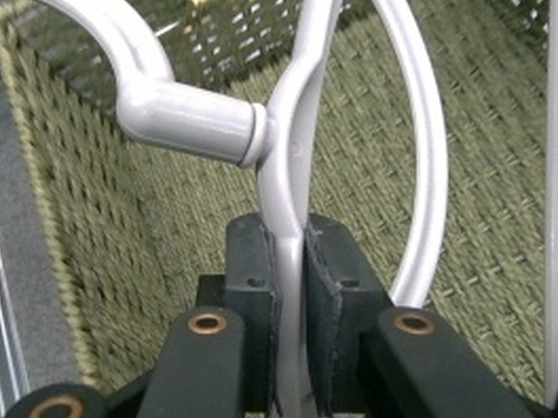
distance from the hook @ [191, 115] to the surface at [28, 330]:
1058mm
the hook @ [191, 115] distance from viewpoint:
76mm
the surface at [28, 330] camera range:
944mm
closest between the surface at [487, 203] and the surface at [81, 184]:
the surface at [81, 184]
